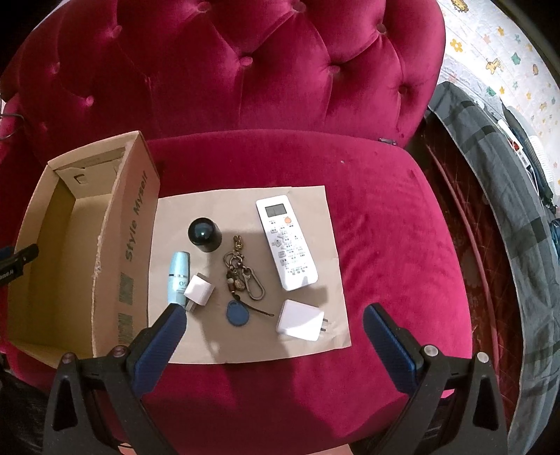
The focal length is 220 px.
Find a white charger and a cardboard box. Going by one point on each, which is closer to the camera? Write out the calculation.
White charger: at (302, 321), depth ≈ 23.7 cm
Cardboard box: at (105, 253), depth ≈ 15.7 cm
Comparison: 15.7 < 23.7
Answer: cardboard box
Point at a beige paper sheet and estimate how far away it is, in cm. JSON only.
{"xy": [210, 340], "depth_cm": 23.5}
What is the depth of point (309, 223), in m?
0.31
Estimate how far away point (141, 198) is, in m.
0.24
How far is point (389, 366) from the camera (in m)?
0.07
